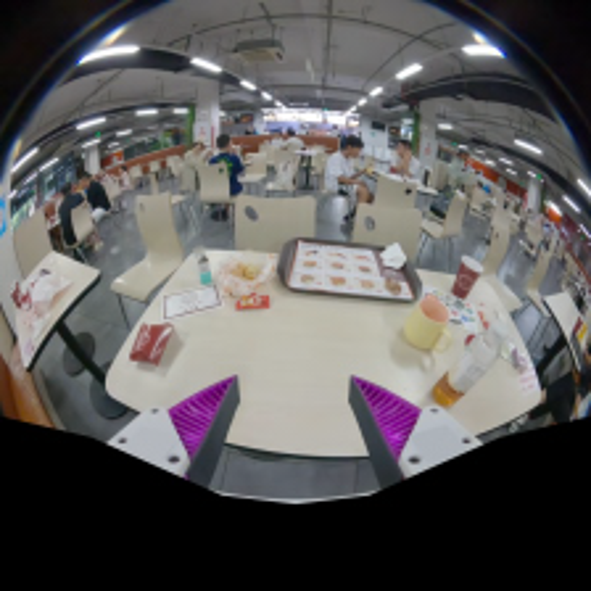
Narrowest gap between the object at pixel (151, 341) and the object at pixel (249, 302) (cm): 16.6 cm
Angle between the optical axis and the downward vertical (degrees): 49°
